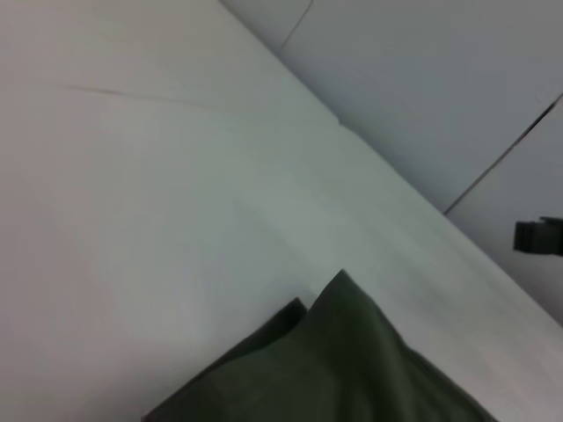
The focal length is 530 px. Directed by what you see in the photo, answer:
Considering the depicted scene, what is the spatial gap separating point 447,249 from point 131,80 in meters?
0.409

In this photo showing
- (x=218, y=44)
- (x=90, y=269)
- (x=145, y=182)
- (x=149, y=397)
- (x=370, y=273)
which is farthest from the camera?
(x=218, y=44)

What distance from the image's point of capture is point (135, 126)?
417 mm

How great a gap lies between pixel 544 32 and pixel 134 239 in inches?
24.80

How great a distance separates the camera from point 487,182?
0.762m

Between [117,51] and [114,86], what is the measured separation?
0.260 ft

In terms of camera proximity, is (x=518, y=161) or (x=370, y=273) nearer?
(x=370, y=273)

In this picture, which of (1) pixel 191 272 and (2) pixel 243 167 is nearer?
(1) pixel 191 272

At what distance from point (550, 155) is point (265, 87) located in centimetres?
38.7

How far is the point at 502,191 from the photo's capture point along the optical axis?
2.471ft

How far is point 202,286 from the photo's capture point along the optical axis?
315 mm

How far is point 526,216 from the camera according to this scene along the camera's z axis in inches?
29.17

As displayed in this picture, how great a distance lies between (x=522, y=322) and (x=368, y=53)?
1.477 feet

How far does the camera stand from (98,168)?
344 millimetres

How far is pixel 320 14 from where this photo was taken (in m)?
0.859

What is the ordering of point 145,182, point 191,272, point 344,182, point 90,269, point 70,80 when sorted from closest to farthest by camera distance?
point 90,269 < point 191,272 < point 145,182 < point 70,80 < point 344,182

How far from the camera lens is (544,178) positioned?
0.724 metres

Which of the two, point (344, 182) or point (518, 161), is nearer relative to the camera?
point (344, 182)

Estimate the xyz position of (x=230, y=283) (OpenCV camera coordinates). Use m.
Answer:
(-0.028, 0.043, 0.333)

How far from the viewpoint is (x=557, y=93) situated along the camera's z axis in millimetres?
701

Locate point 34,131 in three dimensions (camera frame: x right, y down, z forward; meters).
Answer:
(-0.149, -0.052, 0.335)

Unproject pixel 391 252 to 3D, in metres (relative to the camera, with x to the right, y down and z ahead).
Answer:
(0.116, 0.038, 0.534)

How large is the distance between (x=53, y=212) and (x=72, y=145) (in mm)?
73
